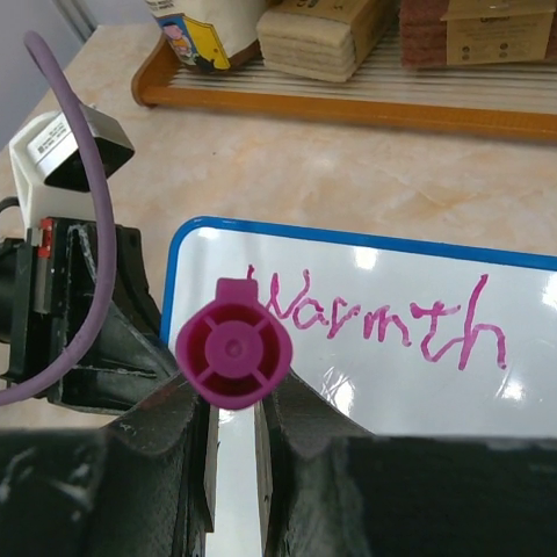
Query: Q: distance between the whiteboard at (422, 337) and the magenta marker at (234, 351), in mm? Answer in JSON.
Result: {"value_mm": 146}
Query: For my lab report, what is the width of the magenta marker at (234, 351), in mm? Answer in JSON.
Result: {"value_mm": 17}
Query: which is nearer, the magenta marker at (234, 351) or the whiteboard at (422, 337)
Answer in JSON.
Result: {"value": "magenta marker"}
